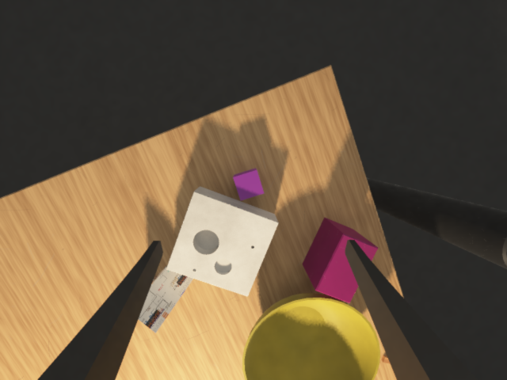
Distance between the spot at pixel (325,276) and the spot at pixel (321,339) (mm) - 168mm
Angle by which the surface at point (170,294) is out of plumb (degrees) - 37°
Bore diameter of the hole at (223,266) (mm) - 24mm
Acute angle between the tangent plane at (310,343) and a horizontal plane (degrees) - 1°
